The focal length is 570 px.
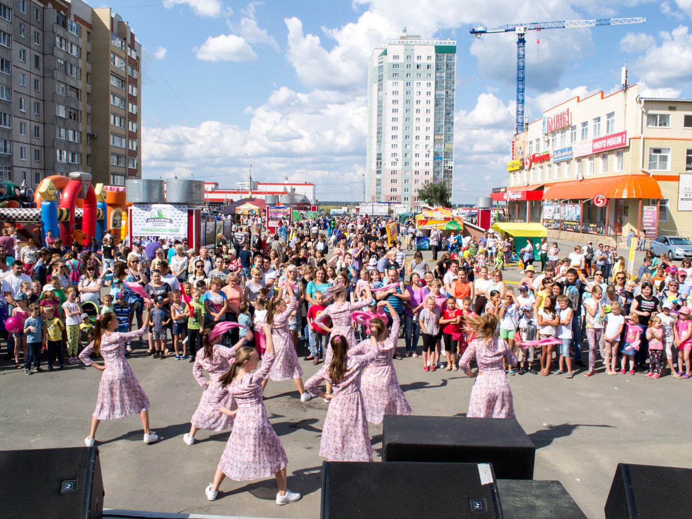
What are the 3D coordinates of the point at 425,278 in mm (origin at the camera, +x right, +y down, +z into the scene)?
(1425, 348, 10107)

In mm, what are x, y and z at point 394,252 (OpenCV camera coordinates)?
(1339, -199, 15546)

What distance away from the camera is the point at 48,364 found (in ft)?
30.3

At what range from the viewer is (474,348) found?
6.23m

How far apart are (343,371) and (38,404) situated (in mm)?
4637

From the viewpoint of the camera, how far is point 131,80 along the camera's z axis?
6635 cm

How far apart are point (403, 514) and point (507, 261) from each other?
21.3 meters

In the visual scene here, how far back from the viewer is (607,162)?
133 feet

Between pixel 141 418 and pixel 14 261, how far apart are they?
5.89 meters

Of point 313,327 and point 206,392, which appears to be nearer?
point 206,392

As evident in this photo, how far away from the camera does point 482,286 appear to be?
1086 cm

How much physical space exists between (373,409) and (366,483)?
9.49 ft

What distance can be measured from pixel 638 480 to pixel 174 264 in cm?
1178

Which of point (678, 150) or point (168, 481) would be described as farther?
point (678, 150)

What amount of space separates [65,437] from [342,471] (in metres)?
4.44

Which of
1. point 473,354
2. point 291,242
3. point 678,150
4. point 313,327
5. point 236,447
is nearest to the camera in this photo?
point 236,447

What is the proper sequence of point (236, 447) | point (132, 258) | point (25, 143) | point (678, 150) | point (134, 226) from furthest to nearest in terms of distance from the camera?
1. point (25, 143)
2. point (678, 150)
3. point (134, 226)
4. point (132, 258)
5. point (236, 447)

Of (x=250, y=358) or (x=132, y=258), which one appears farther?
(x=132, y=258)

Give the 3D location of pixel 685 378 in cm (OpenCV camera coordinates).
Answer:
(544, 191, 900)

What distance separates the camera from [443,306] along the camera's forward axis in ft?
31.7

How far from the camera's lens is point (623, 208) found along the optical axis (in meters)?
37.9

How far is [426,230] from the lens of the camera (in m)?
31.1

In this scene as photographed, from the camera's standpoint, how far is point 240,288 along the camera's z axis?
394 inches
